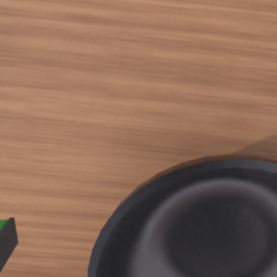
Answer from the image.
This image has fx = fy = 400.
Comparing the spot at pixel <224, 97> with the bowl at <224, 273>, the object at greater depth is the bowl at <224, 273>.
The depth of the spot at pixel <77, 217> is 17.1 centimeters.
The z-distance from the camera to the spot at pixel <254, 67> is 14.1 centimeters.
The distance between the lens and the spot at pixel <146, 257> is 16.8 centimeters.
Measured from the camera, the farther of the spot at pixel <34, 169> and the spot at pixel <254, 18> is the spot at pixel <34, 169>.
